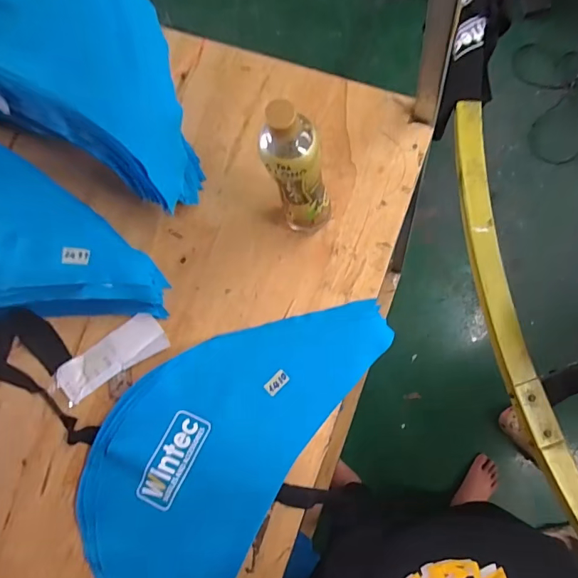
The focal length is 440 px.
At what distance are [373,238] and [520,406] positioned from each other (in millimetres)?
344

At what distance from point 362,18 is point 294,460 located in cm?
156.0

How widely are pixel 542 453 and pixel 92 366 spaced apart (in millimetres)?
668

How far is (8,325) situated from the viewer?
0.676 metres

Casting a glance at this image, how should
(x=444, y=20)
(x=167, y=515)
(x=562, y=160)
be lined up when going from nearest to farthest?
(x=444, y=20)
(x=167, y=515)
(x=562, y=160)

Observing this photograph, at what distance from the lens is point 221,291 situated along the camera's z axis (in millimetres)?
648

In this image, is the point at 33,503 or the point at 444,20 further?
the point at 33,503

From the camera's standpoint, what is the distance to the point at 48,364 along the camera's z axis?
0.653 meters

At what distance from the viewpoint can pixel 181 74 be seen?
73.7 cm

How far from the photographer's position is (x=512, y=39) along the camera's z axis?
1.534m

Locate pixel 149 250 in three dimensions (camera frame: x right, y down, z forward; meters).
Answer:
(-0.190, -0.046, 0.677)

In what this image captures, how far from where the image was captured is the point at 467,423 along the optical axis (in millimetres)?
1254

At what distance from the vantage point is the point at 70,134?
60.9cm

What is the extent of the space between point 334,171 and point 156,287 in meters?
0.295

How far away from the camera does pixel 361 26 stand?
163.1 cm

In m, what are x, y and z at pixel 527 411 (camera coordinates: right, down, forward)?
(0.369, 0.189, 0.623)

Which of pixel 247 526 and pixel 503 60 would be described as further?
pixel 503 60

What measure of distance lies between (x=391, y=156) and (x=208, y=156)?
0.264 metres

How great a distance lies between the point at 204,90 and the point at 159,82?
13.2 centimetres

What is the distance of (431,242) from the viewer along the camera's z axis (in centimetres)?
139.5

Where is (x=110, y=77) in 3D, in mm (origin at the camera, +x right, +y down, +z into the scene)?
(-193, -229, 576)

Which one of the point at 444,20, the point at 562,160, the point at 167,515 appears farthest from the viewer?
the point at 562,160

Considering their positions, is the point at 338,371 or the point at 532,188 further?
the point at 532,188
